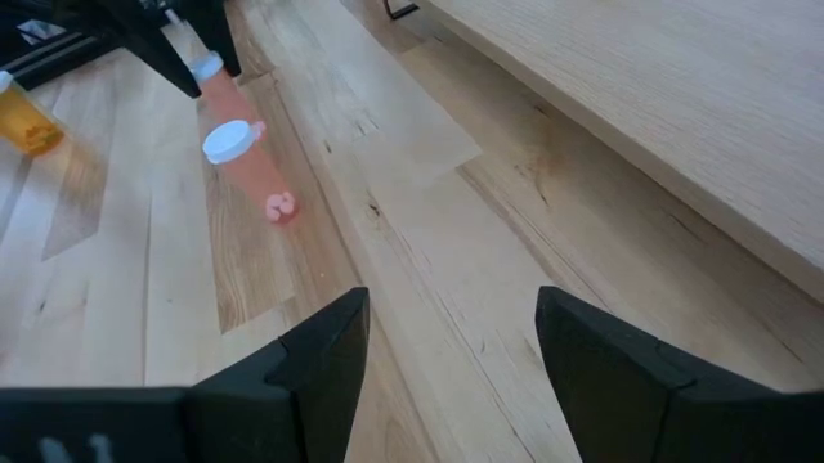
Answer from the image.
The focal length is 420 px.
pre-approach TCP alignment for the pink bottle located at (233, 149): left by 4.2 in, up by 0.8 in
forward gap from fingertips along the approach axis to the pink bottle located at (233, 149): 4.8 in
